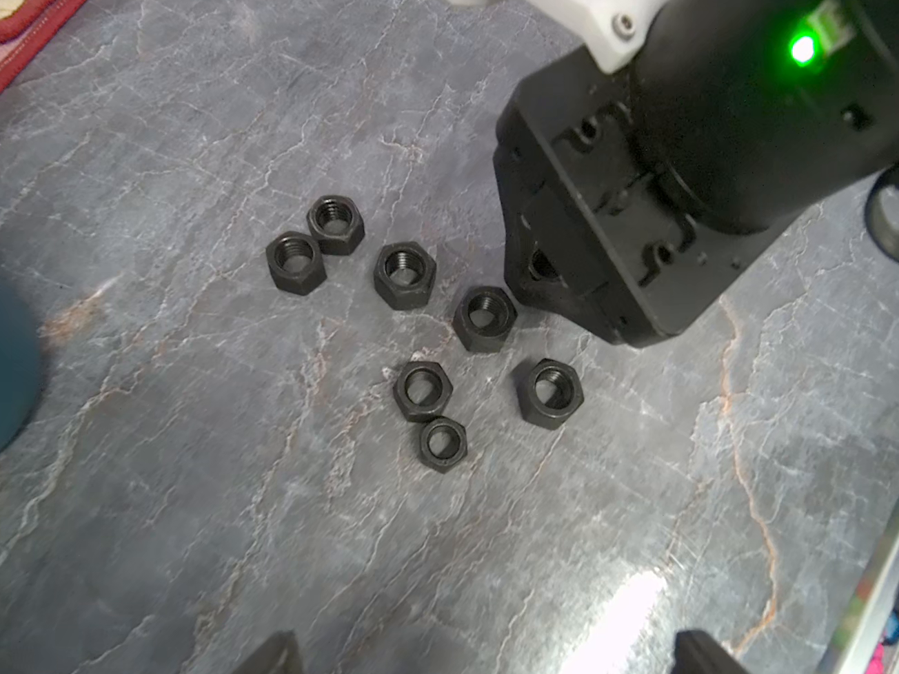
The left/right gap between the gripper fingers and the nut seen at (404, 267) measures 3.4 centimeters to the left.
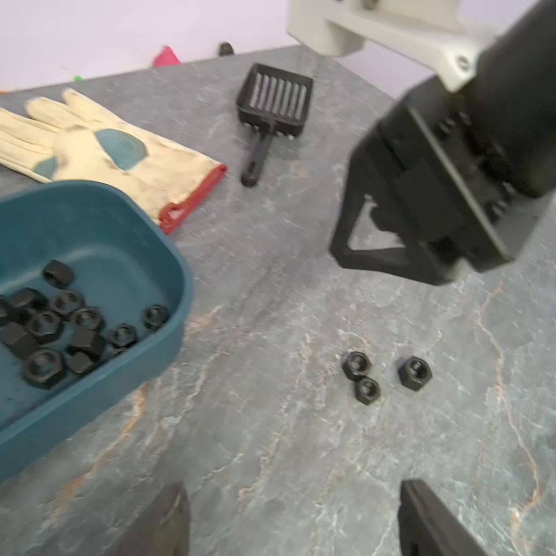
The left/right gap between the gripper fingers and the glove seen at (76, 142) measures 22.6 centimeters to the left.
